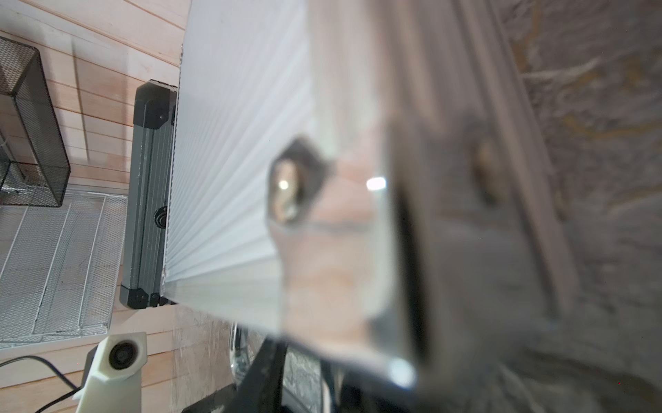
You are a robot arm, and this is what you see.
Prompt: Need depth of the point at (x=109, y=134) from the camera. Report lengths in cm.
Response: around 58.9 cm

Prompt: please estimate depth for the point at (x=95, y=385)
Report lengths in cm.
Response: around 17.7 cm

Prompt: Which is nearer to us in this shot, the point at (x=560, y=189) or the point at (x=80, y=321)?
Response: the point at (x=560, y=189)

Prompt: i need the depth for the point at (x=298, y=389)
Report lengths in cm.
Response: around 13.1 cm

Prompt: If you stretched a string from the point at (x=80, y=321) straight to the point at (x=276, y=386), how long would it be? Report lengths in cm.
Response: around 72.2 cm

Prompt: closest to cam between the point at (x=276, y=386) and the point at (x=135, y=72)?
Response: the point at (x=276, y=386)

Prompt: Determine the distance from the point at (x=135, y=72) to the point at (x=298, y=389). Report lengths in cm.
Response: around 62.1 cm

